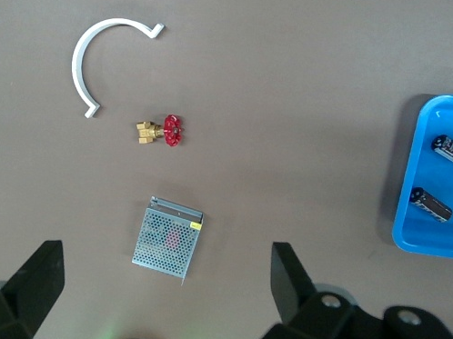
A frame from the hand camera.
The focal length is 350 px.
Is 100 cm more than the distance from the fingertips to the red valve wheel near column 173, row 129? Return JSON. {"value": true}
